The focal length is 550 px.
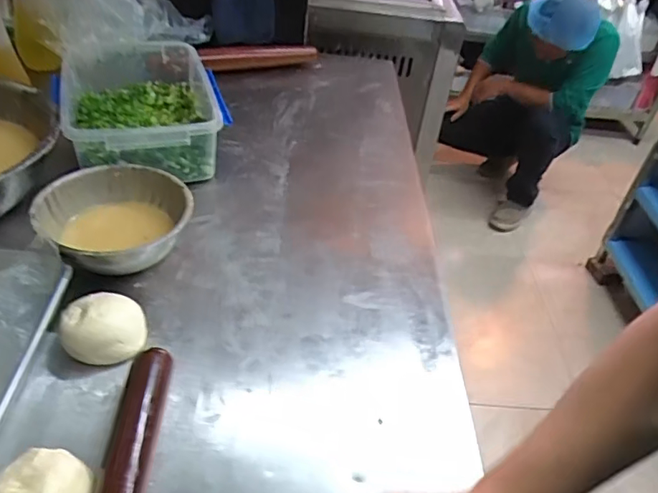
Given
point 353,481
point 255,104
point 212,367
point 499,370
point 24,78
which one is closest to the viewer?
point 353,481

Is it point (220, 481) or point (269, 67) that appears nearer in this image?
point (220, 481)

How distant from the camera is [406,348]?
0.59m

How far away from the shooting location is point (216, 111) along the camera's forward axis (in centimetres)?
80.4

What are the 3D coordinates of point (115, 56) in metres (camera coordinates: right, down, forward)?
(-0.386, -0.342, 0.985)

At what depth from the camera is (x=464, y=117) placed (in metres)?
2.36

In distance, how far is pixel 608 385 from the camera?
14.89 inches

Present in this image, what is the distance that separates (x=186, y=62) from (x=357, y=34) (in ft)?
2.04

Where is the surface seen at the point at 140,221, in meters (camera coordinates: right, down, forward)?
(-0.246, -0.033, 0.710)

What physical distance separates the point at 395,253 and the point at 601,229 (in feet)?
6.15

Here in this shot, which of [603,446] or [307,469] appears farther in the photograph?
[307,469]

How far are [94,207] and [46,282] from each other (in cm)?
13.1

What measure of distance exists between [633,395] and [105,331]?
0.46 metres

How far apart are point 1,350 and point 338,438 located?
328mm

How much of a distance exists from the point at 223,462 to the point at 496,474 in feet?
0.80

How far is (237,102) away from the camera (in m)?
1.03

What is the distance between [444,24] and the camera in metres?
1.31

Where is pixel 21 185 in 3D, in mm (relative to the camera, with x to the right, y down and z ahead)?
(-382, -76, 677)

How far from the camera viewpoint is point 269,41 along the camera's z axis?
1345mm

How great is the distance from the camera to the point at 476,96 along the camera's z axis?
2270 millimetres

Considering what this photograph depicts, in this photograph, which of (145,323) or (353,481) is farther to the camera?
(145,323)

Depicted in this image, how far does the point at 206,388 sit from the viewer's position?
543 mm

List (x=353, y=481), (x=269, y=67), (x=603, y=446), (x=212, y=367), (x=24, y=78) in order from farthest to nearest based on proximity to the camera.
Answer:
(x=269, y=67), (x=24, y=78), (x=212, y=367), (x=353, y=481), (x=603, y=446)
